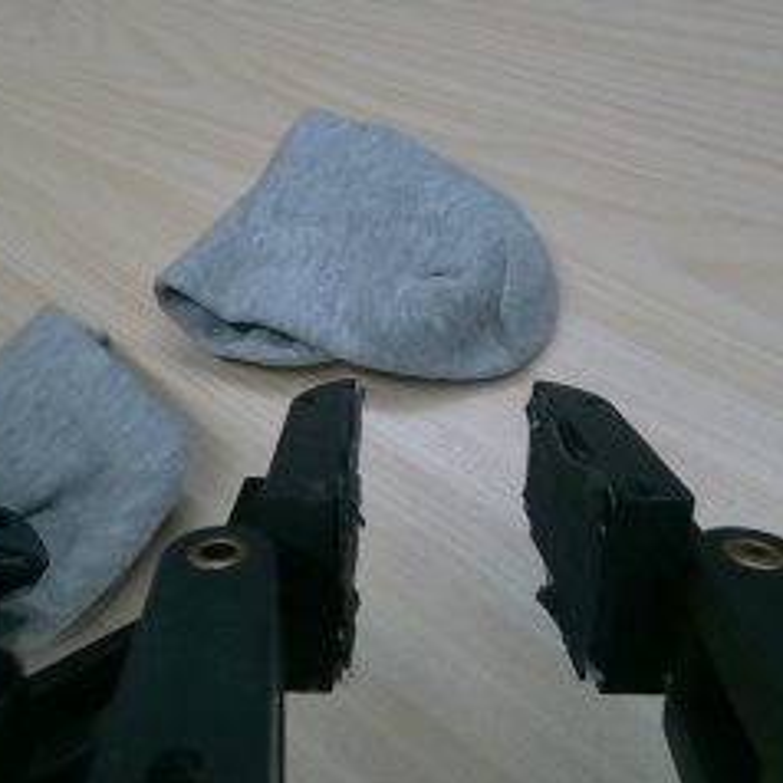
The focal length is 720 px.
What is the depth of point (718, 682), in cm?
6.5
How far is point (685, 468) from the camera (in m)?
0.16
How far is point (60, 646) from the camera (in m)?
0.15
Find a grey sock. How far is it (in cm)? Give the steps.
Pixel: (373, 268)
Opposite edges: (210, 231), (547, 259)
Size in pixels = sqrt((547 - 210)**2 + (259 - 231)**2) = 338 px
True size ~ 9.1 cm
Depth = focal length * true size / size in pixels = 720 * 9.1 / 338 = 19.4 cm
